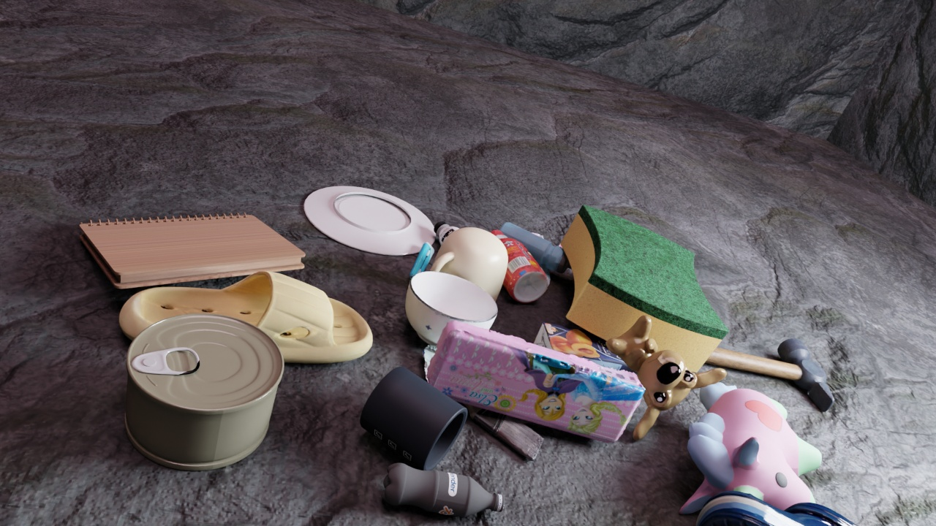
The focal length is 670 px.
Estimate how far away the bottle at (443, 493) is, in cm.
60.4
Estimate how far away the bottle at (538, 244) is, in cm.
106.7
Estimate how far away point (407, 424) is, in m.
0.629
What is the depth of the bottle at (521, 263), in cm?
100.4
